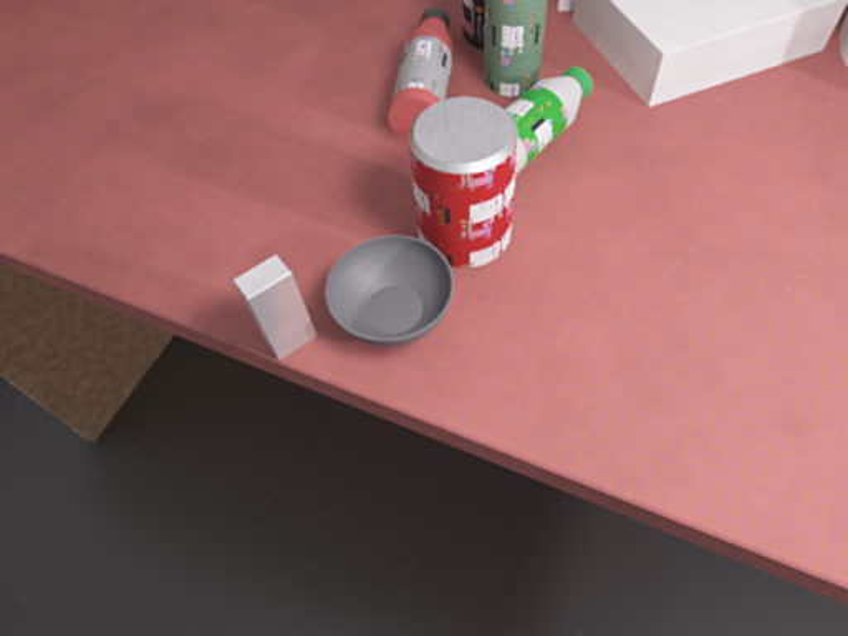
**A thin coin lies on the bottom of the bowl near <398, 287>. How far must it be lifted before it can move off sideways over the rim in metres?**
0.031

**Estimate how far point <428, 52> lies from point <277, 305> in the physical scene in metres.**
0.298

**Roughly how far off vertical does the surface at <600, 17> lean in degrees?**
0

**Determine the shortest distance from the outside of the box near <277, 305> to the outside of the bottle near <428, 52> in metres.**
0.204

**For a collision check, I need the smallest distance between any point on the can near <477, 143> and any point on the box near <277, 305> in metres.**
0.109

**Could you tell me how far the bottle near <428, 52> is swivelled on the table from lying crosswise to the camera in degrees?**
82

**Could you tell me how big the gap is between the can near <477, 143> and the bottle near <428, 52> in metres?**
0.076

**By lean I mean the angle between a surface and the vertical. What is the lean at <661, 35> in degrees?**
89

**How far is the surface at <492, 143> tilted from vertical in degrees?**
89

